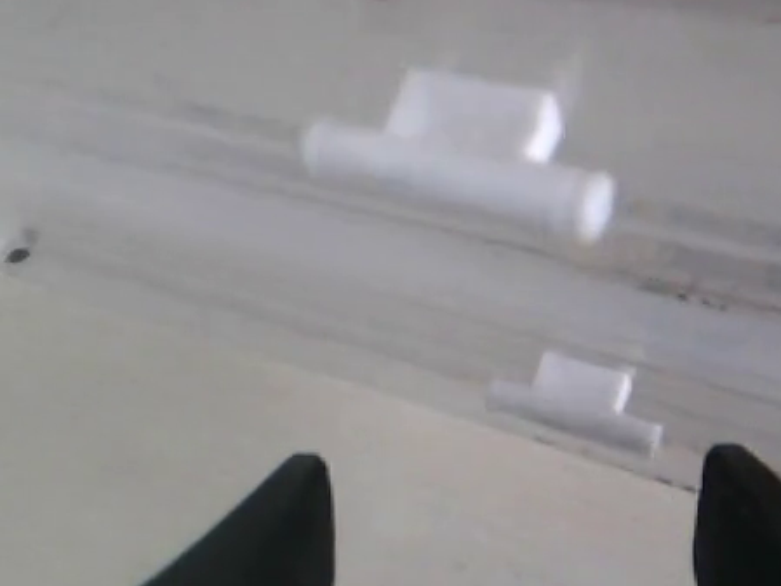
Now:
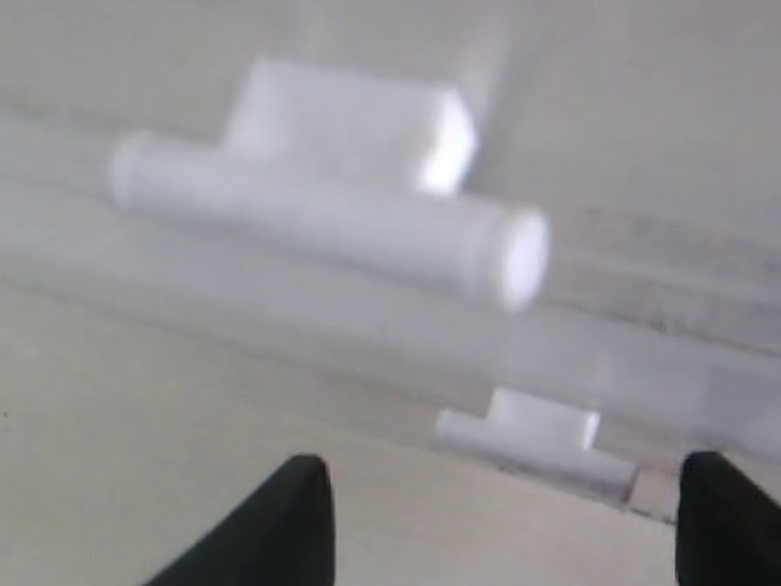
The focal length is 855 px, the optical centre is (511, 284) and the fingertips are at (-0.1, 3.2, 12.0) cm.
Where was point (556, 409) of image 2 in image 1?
[595, 372]
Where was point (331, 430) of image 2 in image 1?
[395, 402]
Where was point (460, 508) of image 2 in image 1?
[501, 472]
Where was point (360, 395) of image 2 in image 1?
[421, 373]
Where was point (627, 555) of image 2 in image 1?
[649, 516]
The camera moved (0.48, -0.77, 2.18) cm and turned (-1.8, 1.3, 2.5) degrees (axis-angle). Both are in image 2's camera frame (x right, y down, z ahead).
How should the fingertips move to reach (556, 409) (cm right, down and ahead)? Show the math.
Same point in image 1: (595, 372)
Lens distortion: small
With the camera's turn undone = (595, 372) rotated by (1.8, -1.3, -2.5) degrees = (578, 341)
Parallax in y = 341 - 409 = -68 px
Pixels from centre = 341 - 284 = 57 px
Depth = (focal length * move down - pixels from centre * move ahead) / parallax = (855 * (-0.77) - 57 * 2.18) / (-68) = (-658.35 - 124.26) / (-68) = -782.61 / (-68) = 11.5 cm
Right of the camera = (x - centre x) * depth / focal length = (556 - 511) * 11.5 / 855 = 0.6 cm
Down from the camera = (y - centre y) * depth / focal length = (409 - 284) * 11.5 / 855 = 1.7 cm
From the fingertips = (right, down, depth) - fingertips = (0.6, 1.7, 11.5) - (-0.1, 3.2, 12.0) = (0.7, -1.5, -0.5) cm
Would closing now pinch that exact spot? maybe
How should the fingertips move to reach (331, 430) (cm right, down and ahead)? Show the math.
Same point in image 1: (395, 402)
Lens distortion: small
With the camera's turn undone = (395, 402) rotated by (1.8, -1.3, -2.5) degrees = (380, 380)
Parallax in y = 380 - 430 = -50 px
Pixels from centre = 380 - 284 = 96 px
Depth = (focal length * move down - pixels from centre * move ahead) / parallax = (855 * (-0.77) - 96 * 2.18) / (-50) = (-658.35 - 209.28) / (-50) = -867.63 / (-50) = 17.4 cm
Right of the camera = (x - centre x) * depth / focal length = (331 - 511) * 17.4 / 855 = -3.7 cm
Down from the camera = (y - centre y) * depth / focal length = (430 - 284) * 17.4 / 855 = 3.0 cm
From the fingertips = (right, down, depth) - fingertips = (-3.7, 3.0, 17.4) - (-0.1, 3.2, 12.0) = (-3.6, -0.2, 5.4) cm
Would closing now pinch that exact spot? no
